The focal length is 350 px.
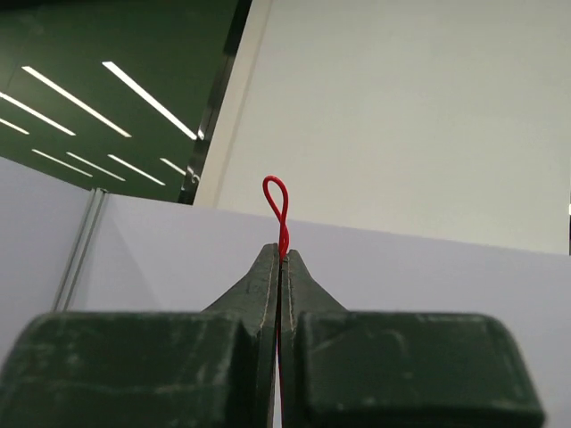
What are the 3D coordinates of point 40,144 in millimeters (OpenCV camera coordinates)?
(-1248, -349, 1751)

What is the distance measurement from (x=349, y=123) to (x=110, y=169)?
3.627 feet

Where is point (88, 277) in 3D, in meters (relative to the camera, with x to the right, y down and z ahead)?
(-0.505, 0.164, 0.884)

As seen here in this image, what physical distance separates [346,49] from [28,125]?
1708 mm

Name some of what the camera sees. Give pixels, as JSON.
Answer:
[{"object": "wire", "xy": [277, 205]}]

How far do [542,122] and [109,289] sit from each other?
1.147m

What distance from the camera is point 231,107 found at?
122.1 cm

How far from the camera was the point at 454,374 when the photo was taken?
3.1 centimetres

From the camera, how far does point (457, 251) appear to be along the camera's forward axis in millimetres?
622

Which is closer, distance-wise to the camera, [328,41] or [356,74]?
[356,74]

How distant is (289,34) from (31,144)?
4.768 ft

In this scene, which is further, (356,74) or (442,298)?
(356,74)

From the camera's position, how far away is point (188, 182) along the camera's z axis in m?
1.395

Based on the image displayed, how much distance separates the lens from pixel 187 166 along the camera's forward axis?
141.3cm

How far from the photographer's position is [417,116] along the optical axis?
0.972 meters

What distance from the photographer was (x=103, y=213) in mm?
935

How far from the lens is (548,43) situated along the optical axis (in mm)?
907
